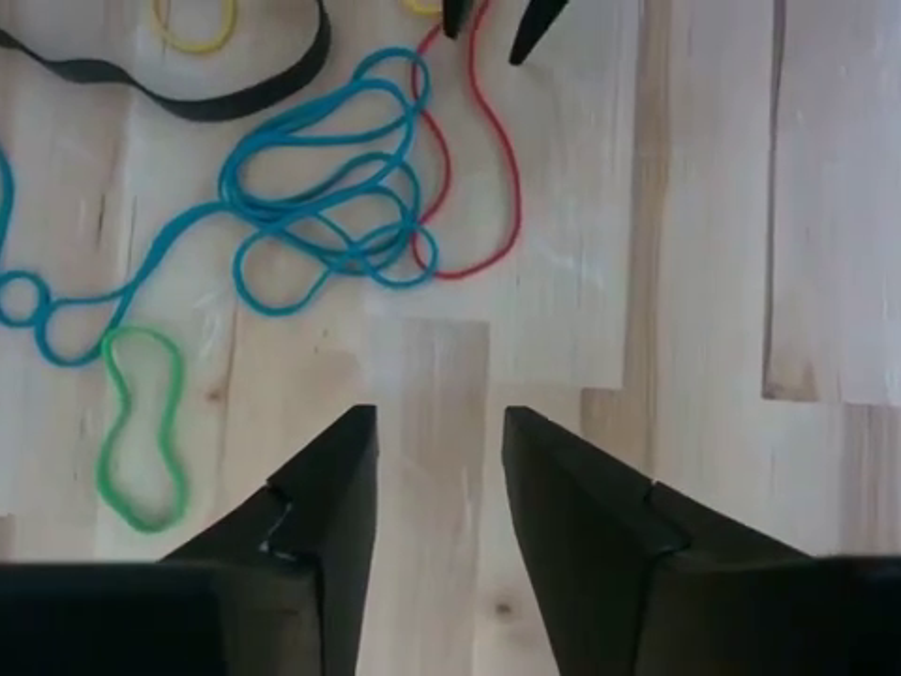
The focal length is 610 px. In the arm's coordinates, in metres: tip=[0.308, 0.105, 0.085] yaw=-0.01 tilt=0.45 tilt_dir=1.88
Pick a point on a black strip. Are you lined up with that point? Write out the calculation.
Black strip: at (87, 72)
Spot straight below the gripper: (469, 410)
Gap right in the image: about -0.136 m
Gap up in the image: about 0.121 m
Image right, in the arm's axes = (cos(yaw), sin(yaw)) = (cos(-0.01), sin(-0.01)) = (1.000, -0.010)
Image up, in the arm's axes = (-sin(yaw), cos(yaw)) = (0.010, 1.000)
Move = gap right * image right + gap up * image up = -0.136 * (1.000, -0.010) + 0.121 * (0.010, 1.000) = (-0.135, 0.122) m
Goal = tip + move = (0.308, 0.105) + (-0.135, 0.122) = (0.173, 0.227) m
Length of the move = sqrt((-0.135)^2 + 0.122^2) = 0.182 m
Lined up (within 0.02 m)? 0.182 >= 0.02, so no
